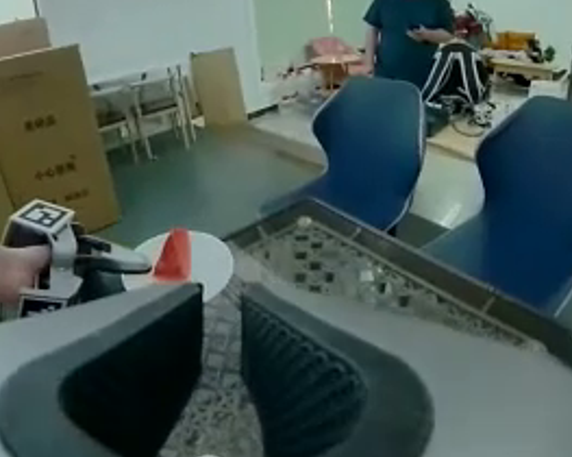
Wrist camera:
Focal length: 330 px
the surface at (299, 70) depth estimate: 422.8 centimetres
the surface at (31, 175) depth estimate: 143.1 centimetres
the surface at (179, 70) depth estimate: 278.9 centimetres
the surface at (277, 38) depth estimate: 396.0 centimetres
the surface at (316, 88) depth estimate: 437.3 centimetres
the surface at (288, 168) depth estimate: 246.1 centimetres
